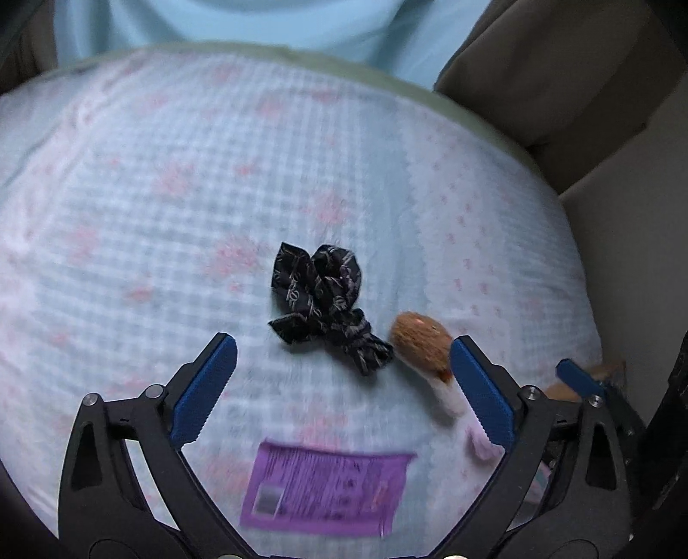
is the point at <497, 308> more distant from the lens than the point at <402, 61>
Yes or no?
no
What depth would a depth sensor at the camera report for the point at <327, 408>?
23.2cm
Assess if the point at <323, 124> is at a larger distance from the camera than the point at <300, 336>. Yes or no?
yes
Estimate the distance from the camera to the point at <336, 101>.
42.4cm
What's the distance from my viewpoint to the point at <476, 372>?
8.8cm
